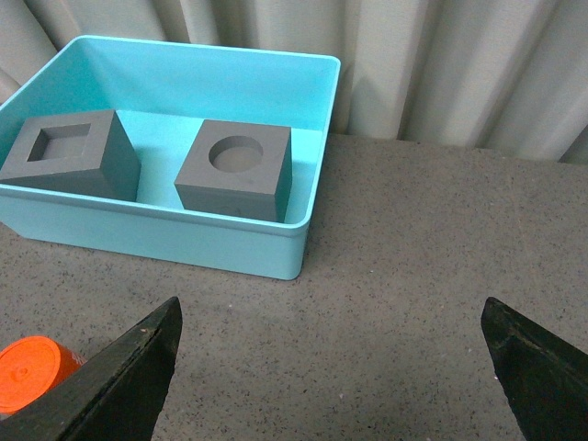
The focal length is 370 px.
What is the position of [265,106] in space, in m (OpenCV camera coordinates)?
(-0.037, -0.150, 0.460)

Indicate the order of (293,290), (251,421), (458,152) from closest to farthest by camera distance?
1. (251,421)
2. (293,290)
3. (458,152)

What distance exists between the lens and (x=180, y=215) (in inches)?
10.74

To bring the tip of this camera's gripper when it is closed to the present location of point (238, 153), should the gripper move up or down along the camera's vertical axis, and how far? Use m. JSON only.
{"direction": "up", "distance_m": 0.091}

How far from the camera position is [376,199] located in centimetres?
40.5

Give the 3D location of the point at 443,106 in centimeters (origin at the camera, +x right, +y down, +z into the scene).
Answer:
(18.5, -14.9, 45.4)

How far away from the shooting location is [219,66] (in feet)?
1.404

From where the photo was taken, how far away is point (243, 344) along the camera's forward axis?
310mm

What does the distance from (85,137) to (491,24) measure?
1.389 feet

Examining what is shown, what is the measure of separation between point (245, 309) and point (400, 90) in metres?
0.298

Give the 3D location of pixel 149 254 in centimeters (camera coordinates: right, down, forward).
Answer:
(-14.0, 2.9, 35.2)

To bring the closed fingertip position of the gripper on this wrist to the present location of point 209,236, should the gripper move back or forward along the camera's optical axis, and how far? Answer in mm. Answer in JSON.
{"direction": "forward", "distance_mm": 195}

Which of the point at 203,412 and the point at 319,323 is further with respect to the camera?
the point at 319,323

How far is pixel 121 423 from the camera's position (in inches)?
2.82

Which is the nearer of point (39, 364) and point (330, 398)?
point (39, 364)

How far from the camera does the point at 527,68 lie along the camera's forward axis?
0.420 meters

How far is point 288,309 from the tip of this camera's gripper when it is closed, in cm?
23.5

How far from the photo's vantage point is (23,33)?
0.430 meters

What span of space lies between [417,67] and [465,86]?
0.197ft

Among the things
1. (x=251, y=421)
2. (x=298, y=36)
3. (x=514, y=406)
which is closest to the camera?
(x=514, y=406)

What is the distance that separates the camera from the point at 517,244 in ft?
1.207

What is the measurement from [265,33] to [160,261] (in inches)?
10.83

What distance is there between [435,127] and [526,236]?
18.3 centimetres

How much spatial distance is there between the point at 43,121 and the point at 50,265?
14.6 centimetres

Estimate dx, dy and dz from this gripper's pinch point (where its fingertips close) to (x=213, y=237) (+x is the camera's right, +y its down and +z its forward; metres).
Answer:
(-0.073, -0.013, 0.195)

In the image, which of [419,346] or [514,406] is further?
[419,346]

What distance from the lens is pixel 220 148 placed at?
350 mm
